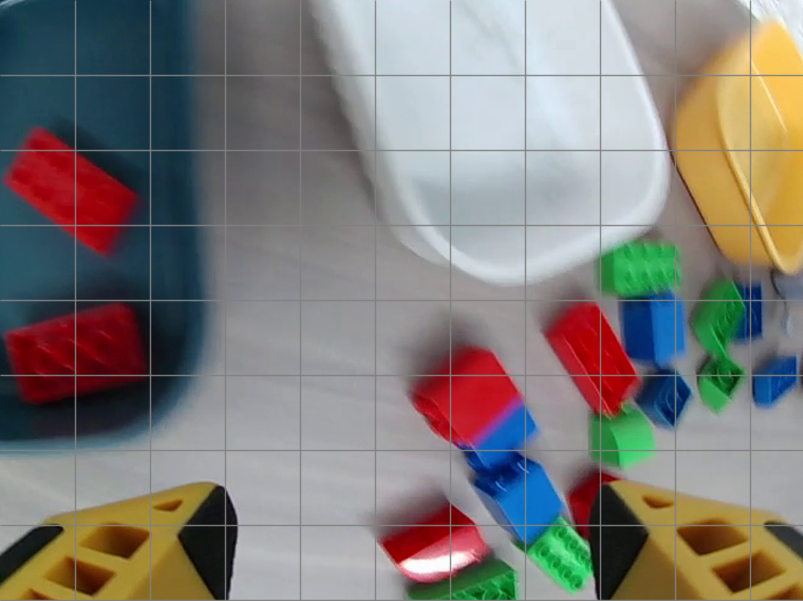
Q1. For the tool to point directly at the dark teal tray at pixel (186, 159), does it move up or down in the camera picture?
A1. up

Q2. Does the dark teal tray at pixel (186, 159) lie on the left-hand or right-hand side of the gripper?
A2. left

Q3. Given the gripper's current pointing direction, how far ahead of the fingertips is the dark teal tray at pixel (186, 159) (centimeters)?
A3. 12.1

